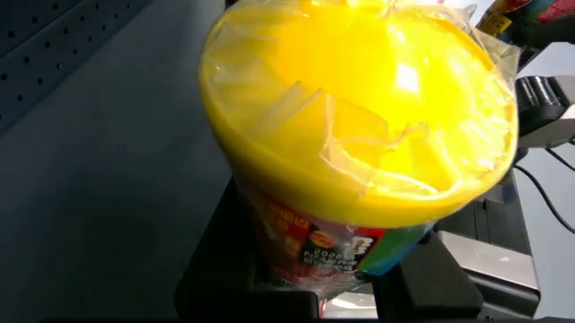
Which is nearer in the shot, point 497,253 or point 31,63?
point 31,63

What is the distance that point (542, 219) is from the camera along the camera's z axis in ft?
1.610

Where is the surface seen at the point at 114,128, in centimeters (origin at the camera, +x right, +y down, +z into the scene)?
(-16.7, -3.7, 28.4)

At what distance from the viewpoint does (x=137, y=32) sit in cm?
37.1

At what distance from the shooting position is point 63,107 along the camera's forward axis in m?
0.290

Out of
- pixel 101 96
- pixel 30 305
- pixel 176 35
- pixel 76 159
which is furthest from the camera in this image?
pixel 176 35

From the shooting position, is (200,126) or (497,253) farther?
(497,253)

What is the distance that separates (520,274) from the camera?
16.03 inches

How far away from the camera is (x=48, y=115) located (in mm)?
281

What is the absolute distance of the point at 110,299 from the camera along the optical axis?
20.8 centimetres

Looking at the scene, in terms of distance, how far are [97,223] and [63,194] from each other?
0.041 meters

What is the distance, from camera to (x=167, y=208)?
0.249 metres

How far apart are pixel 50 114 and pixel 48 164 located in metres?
0.062

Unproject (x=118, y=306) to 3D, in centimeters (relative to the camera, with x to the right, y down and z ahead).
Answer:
(-11.9, 9.8, 20.7)

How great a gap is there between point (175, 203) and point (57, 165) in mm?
108

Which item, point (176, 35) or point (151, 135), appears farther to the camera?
point (176, 35)

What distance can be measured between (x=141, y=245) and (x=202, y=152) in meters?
0.098

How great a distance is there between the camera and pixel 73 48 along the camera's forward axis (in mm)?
311

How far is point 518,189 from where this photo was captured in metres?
0.497

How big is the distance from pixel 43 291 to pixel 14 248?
0.137 feet

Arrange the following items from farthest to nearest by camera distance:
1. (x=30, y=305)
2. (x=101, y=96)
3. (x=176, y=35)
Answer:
(x=176, y=35) → (x=101, y=96) → (x=30, y=305)

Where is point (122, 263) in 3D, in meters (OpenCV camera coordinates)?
(-0.124, 0.073, 0.222)

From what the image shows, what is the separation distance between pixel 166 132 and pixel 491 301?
47.2 cm
